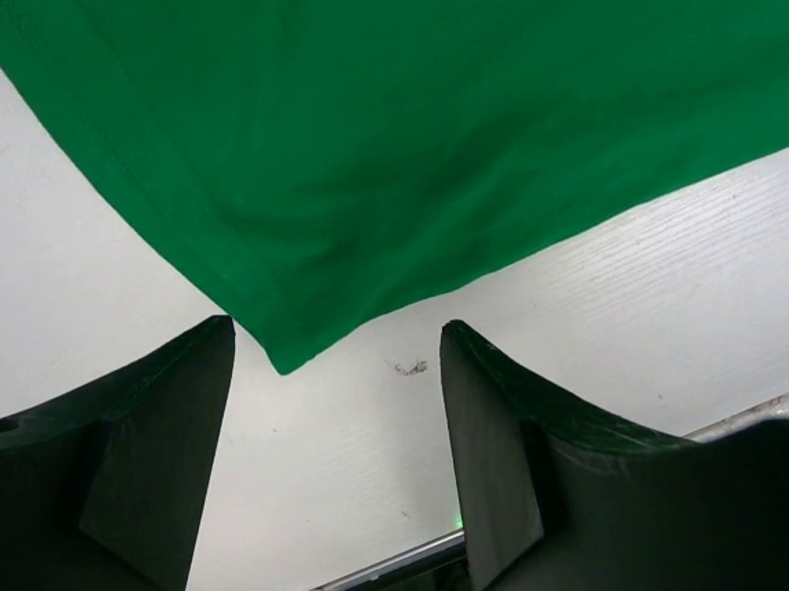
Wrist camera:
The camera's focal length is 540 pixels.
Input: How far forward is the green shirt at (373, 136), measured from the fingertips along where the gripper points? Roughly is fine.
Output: Estimated 9cm.
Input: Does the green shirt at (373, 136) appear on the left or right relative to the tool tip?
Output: Hmm, right.
